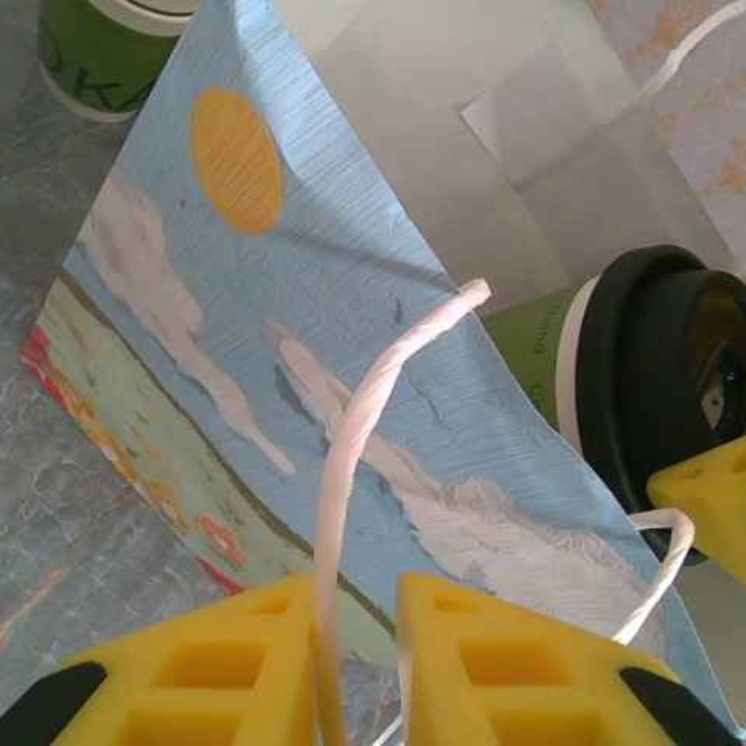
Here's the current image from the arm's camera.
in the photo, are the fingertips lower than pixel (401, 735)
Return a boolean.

False.

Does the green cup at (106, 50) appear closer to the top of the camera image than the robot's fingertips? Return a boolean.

True.

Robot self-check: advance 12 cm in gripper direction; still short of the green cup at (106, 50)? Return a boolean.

True

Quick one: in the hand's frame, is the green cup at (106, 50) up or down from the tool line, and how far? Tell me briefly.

Go 8.6 cm up.

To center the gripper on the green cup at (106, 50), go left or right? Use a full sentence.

To line up with the green cup at (106, 50), the gripper must shift left.

